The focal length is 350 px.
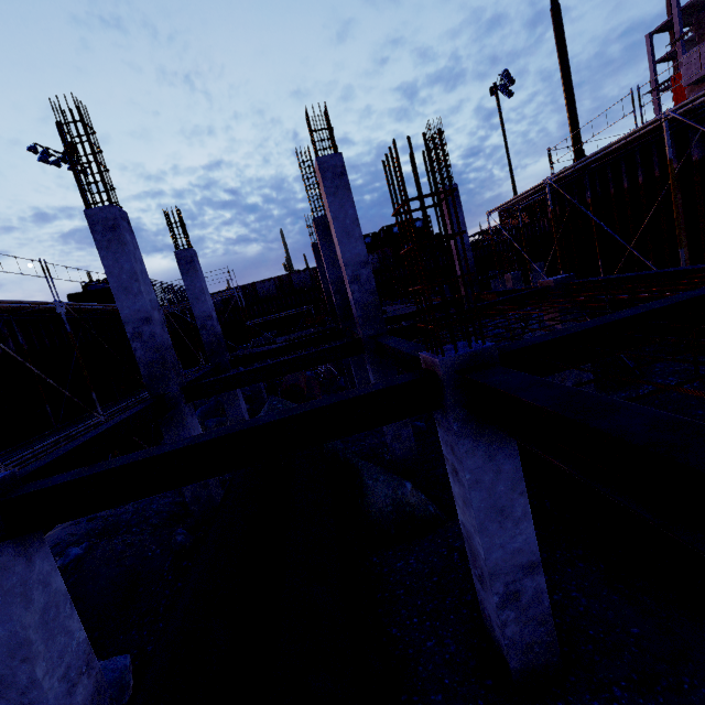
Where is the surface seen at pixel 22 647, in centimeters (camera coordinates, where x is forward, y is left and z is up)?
(323, 302, -270)

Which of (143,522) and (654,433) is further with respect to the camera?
(143,522)

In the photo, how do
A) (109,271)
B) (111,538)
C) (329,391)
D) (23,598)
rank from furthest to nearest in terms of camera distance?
(329,391) → (111,538) → (109,271) → (23,598)

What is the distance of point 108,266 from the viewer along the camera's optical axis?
24.6ft

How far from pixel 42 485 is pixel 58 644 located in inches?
67.7

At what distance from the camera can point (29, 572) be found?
3459 millimetres

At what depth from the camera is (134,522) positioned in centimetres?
970

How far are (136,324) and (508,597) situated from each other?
8.19m

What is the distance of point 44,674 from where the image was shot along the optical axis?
333 centimetres

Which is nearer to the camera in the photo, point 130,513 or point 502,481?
point 502,481

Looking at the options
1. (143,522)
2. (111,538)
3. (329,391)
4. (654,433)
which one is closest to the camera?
(654,433)

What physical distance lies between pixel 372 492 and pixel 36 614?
6.18m

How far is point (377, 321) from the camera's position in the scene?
8367 mm

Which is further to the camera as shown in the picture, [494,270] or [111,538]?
[494,270]

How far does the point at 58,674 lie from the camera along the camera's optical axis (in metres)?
3.47

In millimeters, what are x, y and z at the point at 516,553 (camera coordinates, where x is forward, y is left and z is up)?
(3771, -1750, -2151)

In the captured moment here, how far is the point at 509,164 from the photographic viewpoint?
2920 cm

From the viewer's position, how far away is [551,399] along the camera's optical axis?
222 centimetres

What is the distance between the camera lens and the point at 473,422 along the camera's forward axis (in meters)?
3.54

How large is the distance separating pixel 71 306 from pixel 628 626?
51.6 feet

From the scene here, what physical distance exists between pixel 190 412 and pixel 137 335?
2090 mm

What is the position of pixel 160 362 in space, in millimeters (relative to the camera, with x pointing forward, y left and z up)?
(7863, 4288, -233)

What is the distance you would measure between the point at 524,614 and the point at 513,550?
79cm
